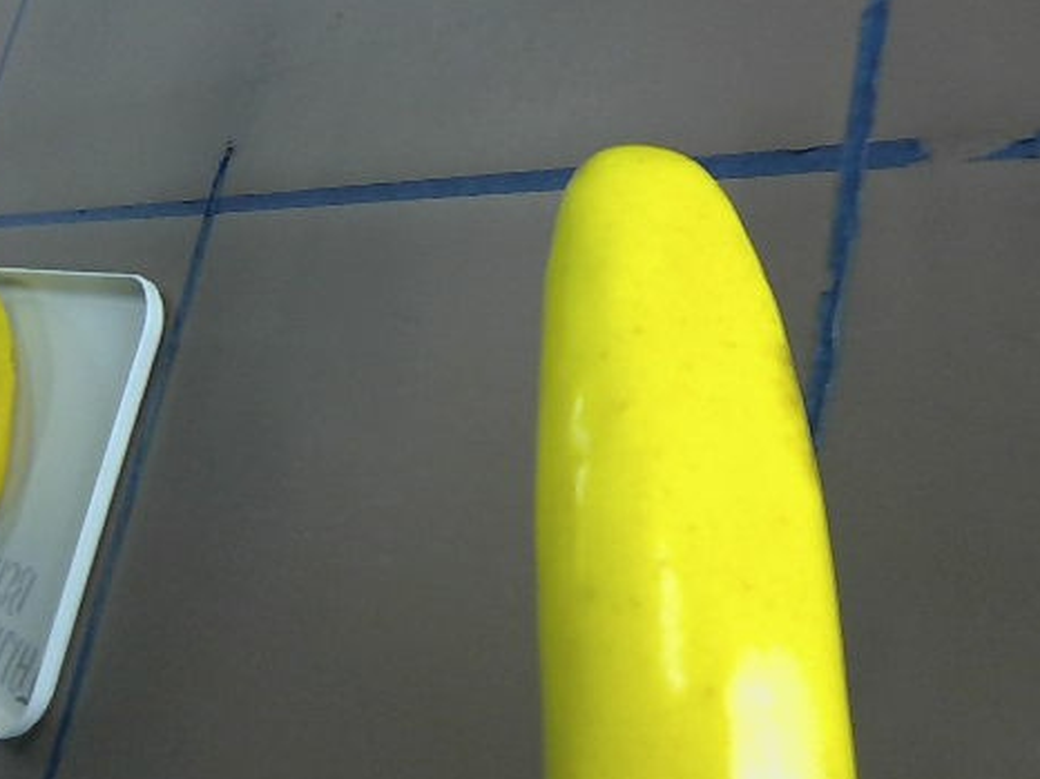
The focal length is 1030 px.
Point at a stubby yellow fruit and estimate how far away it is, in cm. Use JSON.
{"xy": [692, 648], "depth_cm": 11.5}
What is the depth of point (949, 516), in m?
0.302
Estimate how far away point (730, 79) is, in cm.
39.7
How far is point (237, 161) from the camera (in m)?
0.606
